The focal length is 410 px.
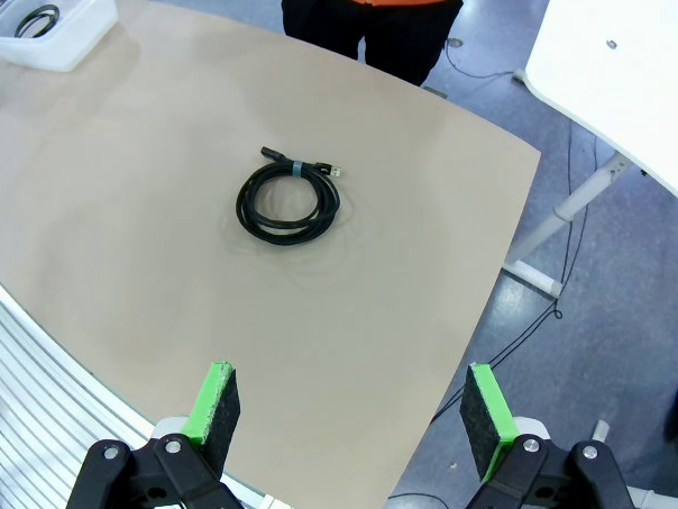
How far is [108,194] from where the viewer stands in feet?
1.73

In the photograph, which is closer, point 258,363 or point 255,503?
point 258,363

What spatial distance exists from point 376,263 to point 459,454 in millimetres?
1066

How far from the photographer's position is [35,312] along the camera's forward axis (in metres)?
0.47

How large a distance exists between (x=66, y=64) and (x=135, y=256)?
453mm

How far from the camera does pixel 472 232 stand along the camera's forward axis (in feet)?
1.71

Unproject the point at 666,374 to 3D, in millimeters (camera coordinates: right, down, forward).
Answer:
(1428, 509, 1304)

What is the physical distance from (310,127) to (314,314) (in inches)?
10.54

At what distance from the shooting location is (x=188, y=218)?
516mm

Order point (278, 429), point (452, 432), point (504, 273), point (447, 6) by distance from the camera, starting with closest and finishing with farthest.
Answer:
point (278, 429) < point (447, 6) < point (452, 432) < point (504, 273)

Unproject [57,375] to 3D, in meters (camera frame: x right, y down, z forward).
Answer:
(-0.494, 0.209, 0.572)

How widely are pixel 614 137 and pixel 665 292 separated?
131.8 centimetres

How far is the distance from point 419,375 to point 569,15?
34.74 inches

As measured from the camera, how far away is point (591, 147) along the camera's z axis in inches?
64.97

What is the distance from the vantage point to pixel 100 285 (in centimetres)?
48.2

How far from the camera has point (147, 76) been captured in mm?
601

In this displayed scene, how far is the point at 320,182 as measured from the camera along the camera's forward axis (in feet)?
1.70

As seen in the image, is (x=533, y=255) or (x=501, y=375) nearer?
(x=501, y=375)

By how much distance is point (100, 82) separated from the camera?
1.970 ft

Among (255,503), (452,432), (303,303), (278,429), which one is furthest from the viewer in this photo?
(452,432)

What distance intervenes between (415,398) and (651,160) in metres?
0.64

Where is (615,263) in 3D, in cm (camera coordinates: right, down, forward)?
(118.4, 2.9, 146.2)

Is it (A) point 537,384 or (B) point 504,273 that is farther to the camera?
(B) point 504,273
